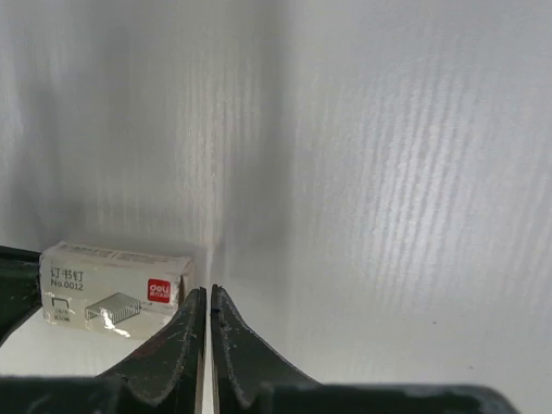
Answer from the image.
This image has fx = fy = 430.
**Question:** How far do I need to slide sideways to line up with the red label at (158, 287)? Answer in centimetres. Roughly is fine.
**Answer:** About 2 centimetres to the left.

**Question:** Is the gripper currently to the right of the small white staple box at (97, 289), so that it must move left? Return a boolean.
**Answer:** True

